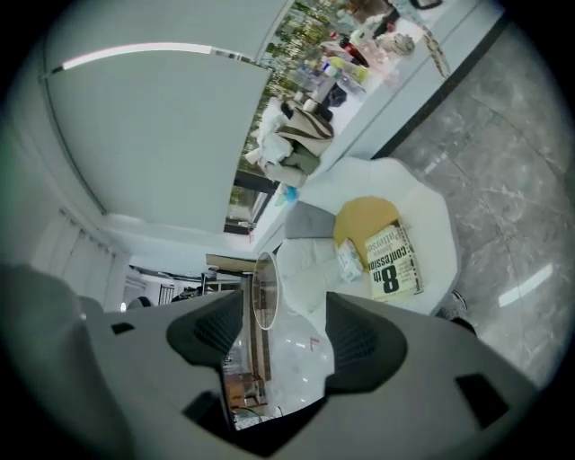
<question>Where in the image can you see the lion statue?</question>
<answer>no lion statue in view</answer>
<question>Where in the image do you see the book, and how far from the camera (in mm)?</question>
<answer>(392, 261), 385 millimeters</answer>
